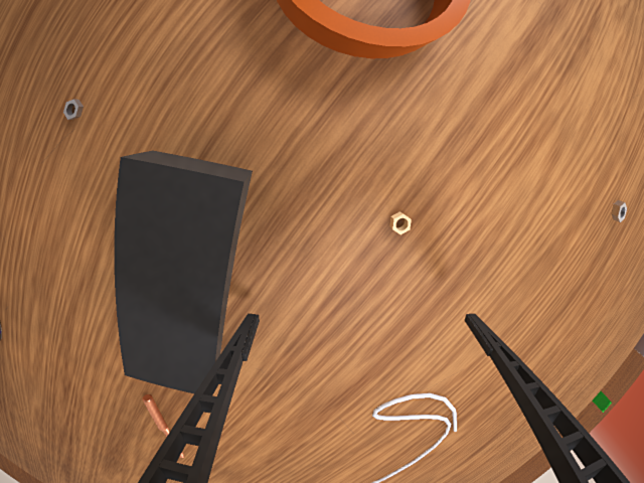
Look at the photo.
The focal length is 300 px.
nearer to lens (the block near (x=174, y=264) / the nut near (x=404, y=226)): block
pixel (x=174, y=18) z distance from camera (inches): 4.2
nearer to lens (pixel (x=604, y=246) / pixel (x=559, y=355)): pixel (x=604, y=246)
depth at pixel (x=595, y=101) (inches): 5.7
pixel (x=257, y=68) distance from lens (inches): 4.8
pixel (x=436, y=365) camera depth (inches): 7.9
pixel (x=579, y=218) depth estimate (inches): 6.9
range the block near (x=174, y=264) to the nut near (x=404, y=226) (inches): 4.4
